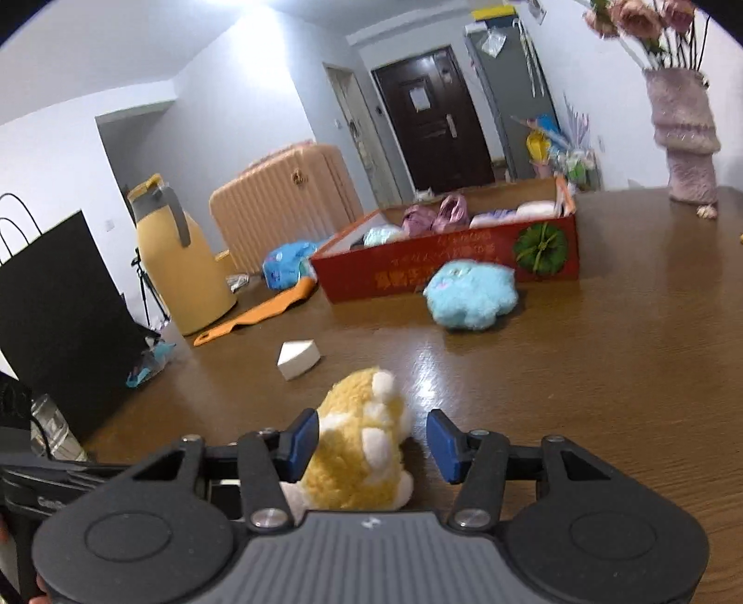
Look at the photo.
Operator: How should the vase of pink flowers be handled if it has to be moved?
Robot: Hold it firmly around its body and keep it upright so that it doesn't tip and the flowers don't fall out.
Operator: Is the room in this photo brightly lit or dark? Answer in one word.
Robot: Bright
Operator: Would the white wedge sponge near (299, 357) make it through a 0.84 inches-wide passage? Return a boolean.
Robot: false
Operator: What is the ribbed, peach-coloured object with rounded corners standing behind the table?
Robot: It is a hard-shell suitcase.
Operator: farther from camera: the blue plush near (472, 295) or the beige suitcase near (283, 195)? Reply in plain English.
Robot: The beige suitcase is more distant.
